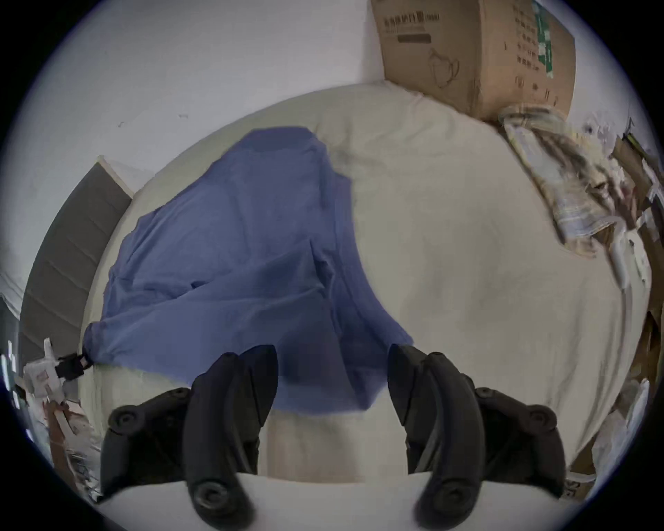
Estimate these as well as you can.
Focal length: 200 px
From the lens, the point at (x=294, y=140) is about 31.6 centimeters away.
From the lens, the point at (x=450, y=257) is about 15.4 centimeters away.
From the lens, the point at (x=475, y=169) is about 20.5 centimeters away.
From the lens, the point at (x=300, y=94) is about 62.3 centimeters away.
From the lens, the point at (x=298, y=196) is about 25.2 centimeters away.
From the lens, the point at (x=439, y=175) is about 20.9 centimeters away.
